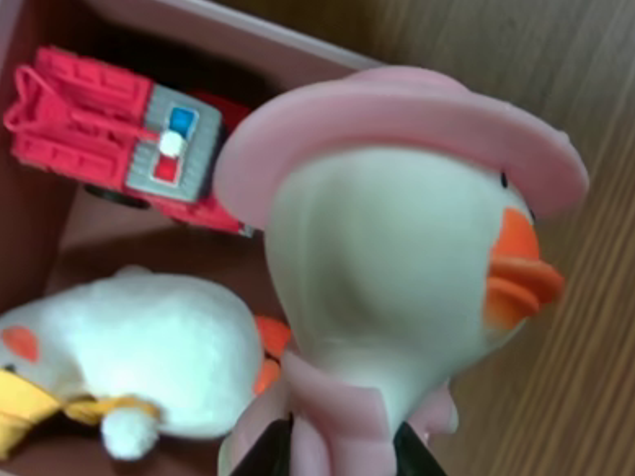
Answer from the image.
Operator: how far to strafe and how far to raise or lower to aim at the red toy truck
A rough figure will do.
Robot: 9 centimeters left, then 3 centimeters up.
Operator: Along the approach direction, how far must the gripper still advance to reach the red toy truck? A rough figure will do.
Robot: 13 centimeters.
